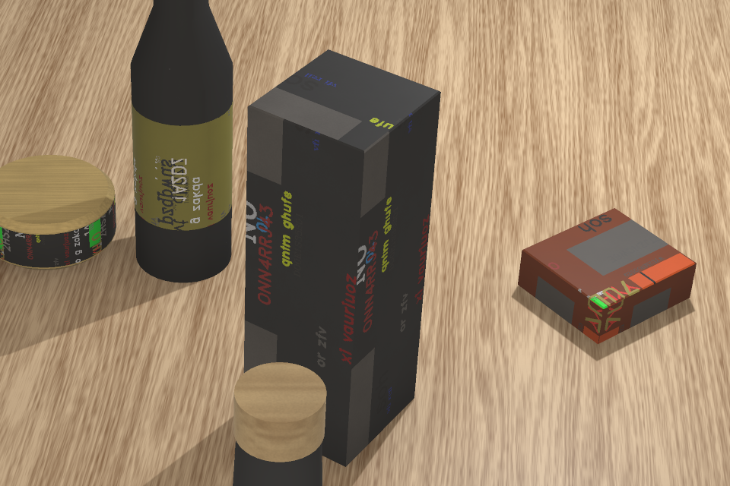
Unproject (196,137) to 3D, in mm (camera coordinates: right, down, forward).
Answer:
(-99, -62, 1070)

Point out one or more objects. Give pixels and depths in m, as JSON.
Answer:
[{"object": "box", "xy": [341, 237], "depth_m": 0.918}]

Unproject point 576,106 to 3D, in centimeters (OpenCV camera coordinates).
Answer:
(15.3, -9.9, 132.3)

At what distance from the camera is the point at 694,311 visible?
113.3cm

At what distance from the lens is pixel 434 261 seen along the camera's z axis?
116.2 cm

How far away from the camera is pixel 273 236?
0.946 m

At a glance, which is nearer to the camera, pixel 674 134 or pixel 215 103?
pixel 215 103

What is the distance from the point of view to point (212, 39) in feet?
3.451

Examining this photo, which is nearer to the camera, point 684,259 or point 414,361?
point 414,361

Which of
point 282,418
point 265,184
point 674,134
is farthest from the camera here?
point 674,134

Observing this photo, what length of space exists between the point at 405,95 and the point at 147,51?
0.195m

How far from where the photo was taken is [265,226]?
3.103ft

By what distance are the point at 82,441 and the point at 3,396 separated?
0.197 feet

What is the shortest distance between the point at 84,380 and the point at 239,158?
0.821 ft

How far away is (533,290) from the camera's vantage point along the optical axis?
44.64 inches

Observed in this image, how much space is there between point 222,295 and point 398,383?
15.2 centimetres

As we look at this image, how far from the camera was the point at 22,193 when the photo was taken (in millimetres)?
1139

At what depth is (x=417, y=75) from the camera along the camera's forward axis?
4.420 ft
